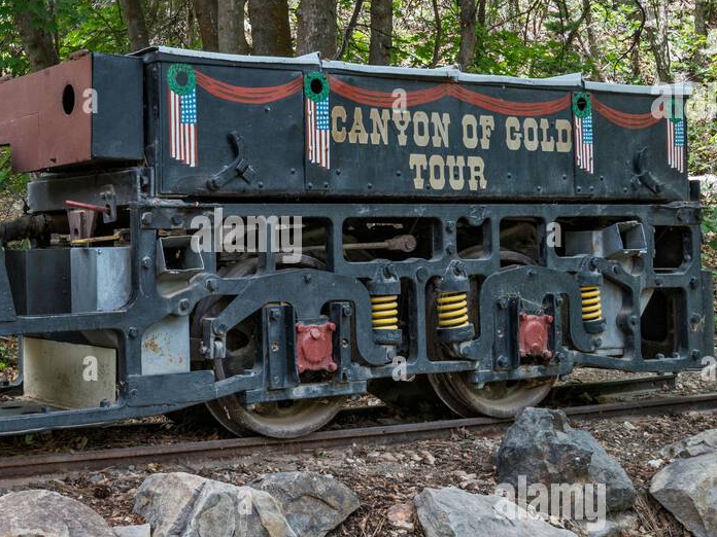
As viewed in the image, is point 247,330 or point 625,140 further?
point 625,140

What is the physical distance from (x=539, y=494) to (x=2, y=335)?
9.53 feet

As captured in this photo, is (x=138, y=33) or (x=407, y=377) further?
(x=138, y=33)

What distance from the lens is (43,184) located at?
719cm

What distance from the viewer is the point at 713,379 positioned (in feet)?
32.3

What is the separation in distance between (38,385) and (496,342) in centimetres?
299

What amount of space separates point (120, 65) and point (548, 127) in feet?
10.4

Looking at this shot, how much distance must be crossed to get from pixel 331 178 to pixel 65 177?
1.64 metres

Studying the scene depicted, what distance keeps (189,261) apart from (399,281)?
1.45 meters

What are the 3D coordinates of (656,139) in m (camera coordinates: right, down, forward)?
(2.20, -0.96, 8.80)

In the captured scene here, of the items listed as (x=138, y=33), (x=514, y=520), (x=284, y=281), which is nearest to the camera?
(x=514, y=520)

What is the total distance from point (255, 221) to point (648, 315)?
4.10 m

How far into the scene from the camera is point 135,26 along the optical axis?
11632 millimetres

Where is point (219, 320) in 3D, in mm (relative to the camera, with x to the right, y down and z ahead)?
(-789, 296, 6474)

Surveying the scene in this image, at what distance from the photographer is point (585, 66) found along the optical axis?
54.7ft

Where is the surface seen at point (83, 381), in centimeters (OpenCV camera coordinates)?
(-157, 65, 645)

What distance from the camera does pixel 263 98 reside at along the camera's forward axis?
6.63 meters

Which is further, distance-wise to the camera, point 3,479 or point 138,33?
point 138,33

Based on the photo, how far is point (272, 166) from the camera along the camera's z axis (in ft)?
22.0

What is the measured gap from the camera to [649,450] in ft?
24.2

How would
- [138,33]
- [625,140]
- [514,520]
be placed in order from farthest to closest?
[138,33] → [625,140] → [514,520]

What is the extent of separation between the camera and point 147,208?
6.26 metres

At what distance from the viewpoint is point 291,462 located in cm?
645
